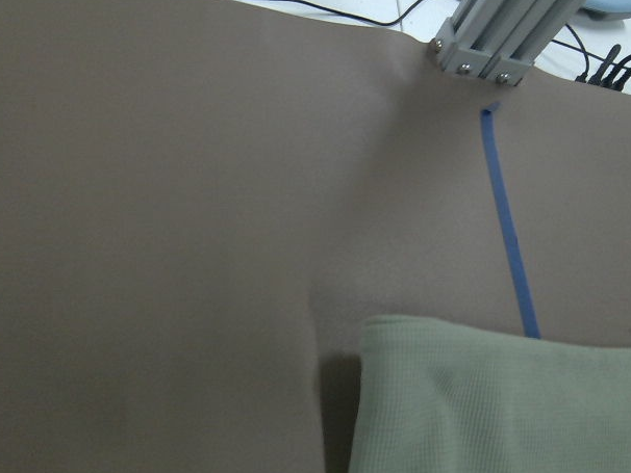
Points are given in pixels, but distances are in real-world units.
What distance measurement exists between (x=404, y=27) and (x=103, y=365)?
0.472 m

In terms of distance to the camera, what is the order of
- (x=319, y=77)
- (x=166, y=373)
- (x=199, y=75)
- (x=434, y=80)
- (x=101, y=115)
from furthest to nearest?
(x=434, y=80) > (x=319, y=77) > (x=199, y=75) > (x=101, y=115) > (x=166, y=373)

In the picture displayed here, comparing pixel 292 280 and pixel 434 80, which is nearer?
pixel 292 280

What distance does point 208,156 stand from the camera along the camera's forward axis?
268 millimetres

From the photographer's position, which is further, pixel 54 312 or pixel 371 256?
pixel 371 256

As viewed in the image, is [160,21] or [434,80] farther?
[434,80]

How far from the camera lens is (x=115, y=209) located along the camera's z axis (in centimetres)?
24.0

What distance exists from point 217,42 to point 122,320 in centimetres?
18.8

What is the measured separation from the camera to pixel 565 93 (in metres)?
0.388

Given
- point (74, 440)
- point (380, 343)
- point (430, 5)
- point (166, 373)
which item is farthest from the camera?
point (430, 5)

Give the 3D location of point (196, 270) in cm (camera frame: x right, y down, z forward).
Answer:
(-5.8, 1.7, 23.7)

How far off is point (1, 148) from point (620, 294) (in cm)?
36.4

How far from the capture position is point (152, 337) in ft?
0.713

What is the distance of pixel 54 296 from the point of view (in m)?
0.214

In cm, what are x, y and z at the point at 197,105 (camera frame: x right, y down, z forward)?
(-6.8, -7.6, 28.2)

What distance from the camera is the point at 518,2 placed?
0.303 meters

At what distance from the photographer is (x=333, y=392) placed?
0.228 meters

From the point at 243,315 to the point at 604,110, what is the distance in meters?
0.344

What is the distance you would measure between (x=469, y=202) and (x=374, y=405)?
0.148m

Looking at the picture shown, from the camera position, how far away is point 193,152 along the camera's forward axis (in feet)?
0.875

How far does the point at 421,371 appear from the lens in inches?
9.38

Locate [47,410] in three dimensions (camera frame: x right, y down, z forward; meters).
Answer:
(-0.107, 0.070, 0.194)

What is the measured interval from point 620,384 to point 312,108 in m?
0.244
